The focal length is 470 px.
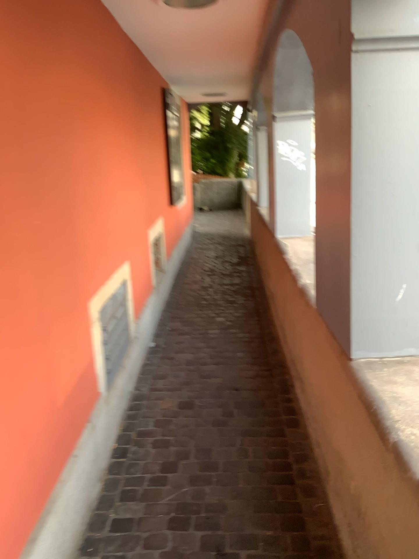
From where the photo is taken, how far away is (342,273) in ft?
4.85

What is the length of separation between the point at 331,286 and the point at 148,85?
337 cm

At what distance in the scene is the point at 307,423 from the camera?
7.18ft

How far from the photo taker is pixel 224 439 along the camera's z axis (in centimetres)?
236

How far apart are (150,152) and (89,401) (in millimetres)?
2716

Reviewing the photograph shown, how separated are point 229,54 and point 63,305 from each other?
124 inches

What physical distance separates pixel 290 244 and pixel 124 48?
5.84ft

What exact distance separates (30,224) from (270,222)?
2.55 metres

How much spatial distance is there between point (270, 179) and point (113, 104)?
1.48 m

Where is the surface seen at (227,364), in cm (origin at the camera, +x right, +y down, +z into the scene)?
(11, 59, 317)

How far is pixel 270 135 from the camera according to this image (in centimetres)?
373

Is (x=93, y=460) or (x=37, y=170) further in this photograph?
(x=93, y=460)

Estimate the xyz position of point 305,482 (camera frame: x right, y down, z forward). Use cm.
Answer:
(42, 89, 204)

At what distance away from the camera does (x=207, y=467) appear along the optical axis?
7.07 ft

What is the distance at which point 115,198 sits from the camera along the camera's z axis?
9.08ft

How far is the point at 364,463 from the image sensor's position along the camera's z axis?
129 cm

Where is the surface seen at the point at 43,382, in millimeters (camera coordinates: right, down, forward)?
(-559, 349, 1564)

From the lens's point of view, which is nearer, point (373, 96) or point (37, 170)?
point (373, 96)

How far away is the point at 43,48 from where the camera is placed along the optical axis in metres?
1.69

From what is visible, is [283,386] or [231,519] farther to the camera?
[283,386]

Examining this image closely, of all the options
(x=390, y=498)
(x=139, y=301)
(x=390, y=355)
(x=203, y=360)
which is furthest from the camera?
(x=139, y=301)

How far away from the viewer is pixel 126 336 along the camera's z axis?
3.06 meters

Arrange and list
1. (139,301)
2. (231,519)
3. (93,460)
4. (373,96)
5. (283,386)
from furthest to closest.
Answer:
(139,301)
(283,386)
(93,460)
(231,519)
(373,96)
